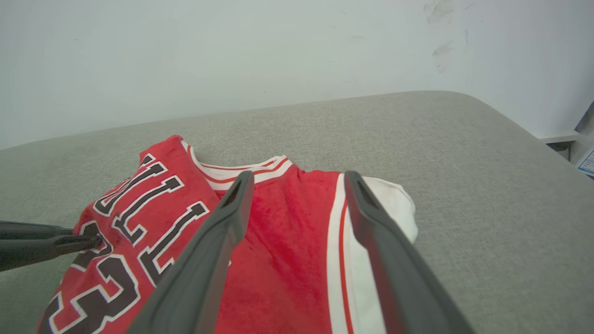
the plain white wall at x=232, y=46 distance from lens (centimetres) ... 52.3
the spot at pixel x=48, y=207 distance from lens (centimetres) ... 27.0
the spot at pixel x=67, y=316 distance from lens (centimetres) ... 14.8
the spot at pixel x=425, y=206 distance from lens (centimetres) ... 21.2
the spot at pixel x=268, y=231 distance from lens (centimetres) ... 19.3
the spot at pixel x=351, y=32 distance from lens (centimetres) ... 50.5
